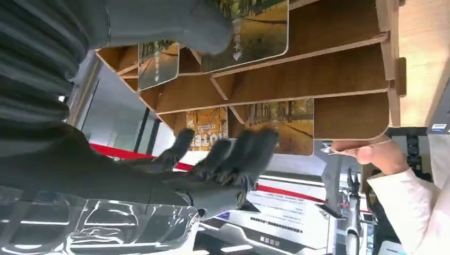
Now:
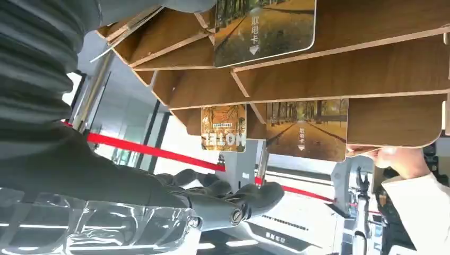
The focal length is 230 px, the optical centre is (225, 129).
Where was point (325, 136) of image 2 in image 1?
[295, 133]
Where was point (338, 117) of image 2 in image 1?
[306, 115]
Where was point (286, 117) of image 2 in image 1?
[262, 117]
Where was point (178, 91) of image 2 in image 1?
[164, 97]
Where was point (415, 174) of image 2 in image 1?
[395, 170]
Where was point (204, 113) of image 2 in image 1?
[189, 117]
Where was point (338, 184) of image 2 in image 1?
[328, 184]
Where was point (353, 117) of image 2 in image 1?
[318, 115]
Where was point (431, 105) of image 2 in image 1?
[378, 102]
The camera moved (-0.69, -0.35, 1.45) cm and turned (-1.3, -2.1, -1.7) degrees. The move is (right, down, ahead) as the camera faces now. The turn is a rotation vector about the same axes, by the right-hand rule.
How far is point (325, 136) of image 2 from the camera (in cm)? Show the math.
Same point in image 1: (295, 133)
Lens distortion: small
Corrected for the turn = (295, 133) rotated by (1.3, 2.1, 1.7) degrees = (304, 130)
Shift in x = 304 - 325 = -21 px
Pixels from centre = 304 - 225 = 79 px
Depth = (focal length × move right - pixels from centre × move ahead) / shift = (230 × (-0.69) - 79 × 1.45) / (-21) = (-158.7 - 114.55) / (-21) = -273.25 / (-21) = 13.0 cm
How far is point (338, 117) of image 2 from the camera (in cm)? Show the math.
Same point in image 1: (306, 115)
Lens distortion: small
Corrected for the turn = (306, 115) rotated by (1.3, 2.1, 1.7) degrees = (316, 112)
Shift in x = 316 - 338 = -22 px
Pixels from centre = 316 - 225 = 91 px
Depth = (focal length × move right - pixels from centre × move ahead) / shift = (230 × (-0.69) - 91 × 1.45) / (-22) = (-158.7 - 131.95) / (-22) = -290.65 / (-22) = 13.2 cm
